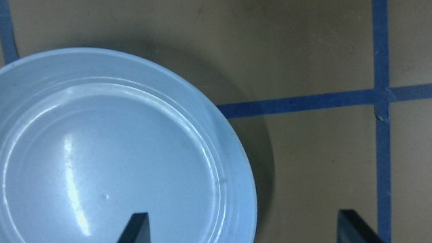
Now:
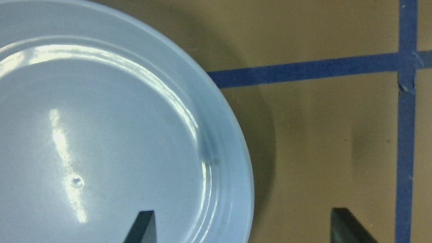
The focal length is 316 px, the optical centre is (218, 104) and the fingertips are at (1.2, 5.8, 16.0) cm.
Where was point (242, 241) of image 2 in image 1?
out of view
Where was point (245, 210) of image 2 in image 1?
[250, 222]
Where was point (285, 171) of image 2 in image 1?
[283, 188]
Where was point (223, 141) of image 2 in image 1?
[230, 162]
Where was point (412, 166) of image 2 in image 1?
[390, 183]
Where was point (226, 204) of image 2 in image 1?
[233, 217]
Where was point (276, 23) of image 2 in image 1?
[273, 65]
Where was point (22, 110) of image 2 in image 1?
[61, 137]
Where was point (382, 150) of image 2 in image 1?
[363, 169]
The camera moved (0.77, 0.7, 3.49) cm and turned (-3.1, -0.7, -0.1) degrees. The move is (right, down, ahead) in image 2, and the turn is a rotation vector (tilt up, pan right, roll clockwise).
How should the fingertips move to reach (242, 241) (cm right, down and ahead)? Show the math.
Same point in image 1: out of view, so can't triangulate
Estimated depth ~ 17.0 cm
Right of the camera = (x - centre x) * depth / focal length = (242 - 218) * 17.0 / 316 = 1.3 cm
Down from the camera = (y - centre y) * depth / focal length = (241 - 104) * 17.0 / 316 = 7.4 cm
Offset = (right, down, depth) - fingertips = (1.3, 7.4, 17.0) - (1.2, 5.8, 16.0) = (0.1, 1.6, 1.0) cm
If I closed now, would that point be between the fingertips? maybe
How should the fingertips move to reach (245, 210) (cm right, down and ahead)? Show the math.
Same point in image 1: (250, 222)
Lens distortion: small
Without the rotation = (250, 222) rotated by (3.1, 0.7, 0.1) degrees = (253, 203)
Parallax in x = 253 - 245 = 8 px, too small to triangulate
Estimated depth ~ 16.7 cm
Right of the camera = (x - centre x) * depth / focal length = (245 - 218) * 16.7 / 316 = 1.4 cm
Down from the camera = (y - centre y) * depth / focal length = (210 - 104) * 16.7 / 316 = 5.6 cm
Offset = (right, down, depth) - fingertips = (1.4, 5.6, 16.7) - (1.2, 5.8, 16.0) = (0.2, -0.2, 0.7) cm
If I closed now, would that point be between the fingertips? maybe
